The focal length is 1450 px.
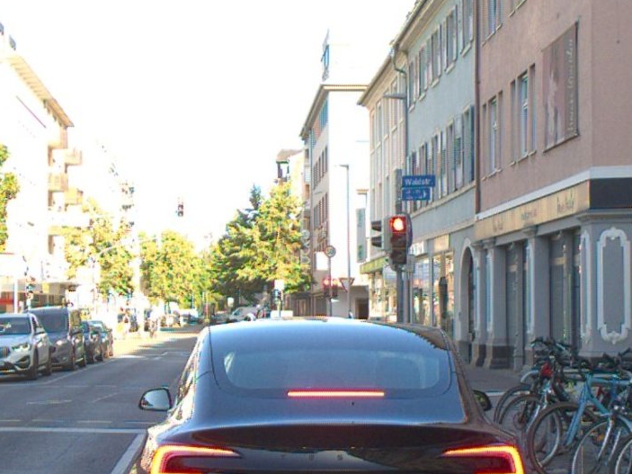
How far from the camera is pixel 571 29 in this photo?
29304mm

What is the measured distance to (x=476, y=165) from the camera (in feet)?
132

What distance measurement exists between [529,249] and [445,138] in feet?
43.7

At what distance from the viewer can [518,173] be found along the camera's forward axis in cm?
3487

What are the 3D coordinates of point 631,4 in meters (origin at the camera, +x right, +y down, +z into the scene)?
(5.91, -4.13, 27.58)

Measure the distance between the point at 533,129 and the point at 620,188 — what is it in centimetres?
608

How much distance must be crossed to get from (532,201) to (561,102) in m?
3.24

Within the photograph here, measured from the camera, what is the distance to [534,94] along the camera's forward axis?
33272 millimetres

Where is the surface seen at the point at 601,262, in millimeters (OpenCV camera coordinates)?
(5382, 459, 27445)

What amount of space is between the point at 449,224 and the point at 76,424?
27.4 m

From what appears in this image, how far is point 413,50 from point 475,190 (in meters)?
14.2

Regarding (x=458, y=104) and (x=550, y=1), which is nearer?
(x=550, y=1)

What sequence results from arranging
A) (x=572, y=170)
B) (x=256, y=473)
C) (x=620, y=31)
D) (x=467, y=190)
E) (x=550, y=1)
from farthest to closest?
(x=467, y=190)
(x=550, y=1)
(x=572, y=170)
(x=620, y=31)
(x=256, y=473)

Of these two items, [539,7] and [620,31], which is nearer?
[620,31]

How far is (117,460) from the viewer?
14.7m

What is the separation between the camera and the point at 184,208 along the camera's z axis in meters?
64.7

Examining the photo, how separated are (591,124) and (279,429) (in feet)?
75.3

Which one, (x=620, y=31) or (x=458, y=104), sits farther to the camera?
(x=458, y=104)

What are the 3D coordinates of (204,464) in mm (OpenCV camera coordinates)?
(-454, 885, 5880)

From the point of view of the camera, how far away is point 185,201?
6474cm

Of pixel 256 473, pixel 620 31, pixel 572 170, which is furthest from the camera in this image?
pixel 572 170

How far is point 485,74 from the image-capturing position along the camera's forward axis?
39034 mm

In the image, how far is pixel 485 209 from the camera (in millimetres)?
39196
